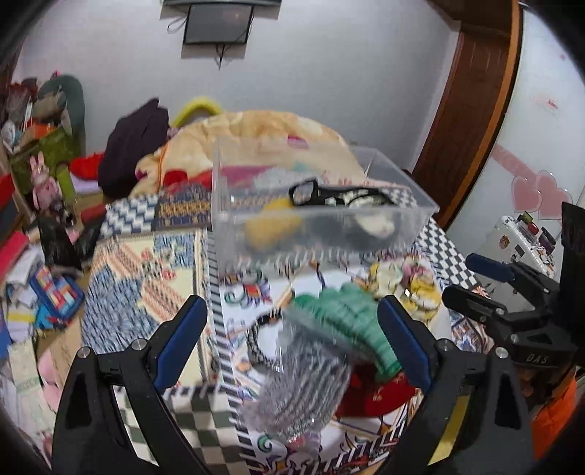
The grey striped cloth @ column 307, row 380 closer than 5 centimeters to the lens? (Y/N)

N

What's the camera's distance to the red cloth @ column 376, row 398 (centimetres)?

around 13.1 centimeters

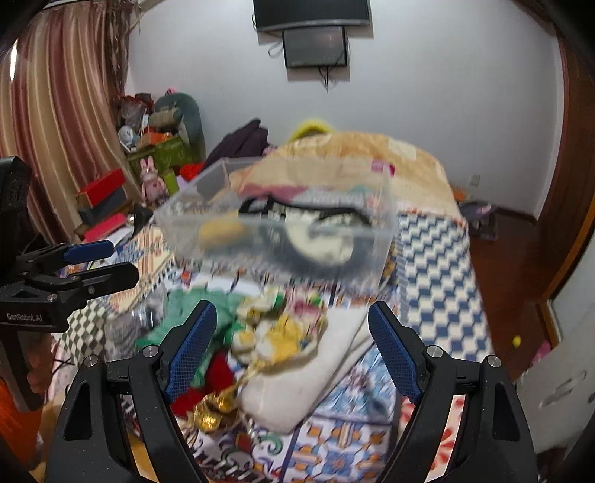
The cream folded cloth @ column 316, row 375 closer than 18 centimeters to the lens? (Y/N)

Y

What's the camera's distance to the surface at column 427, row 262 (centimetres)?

around 23.2 centimeters

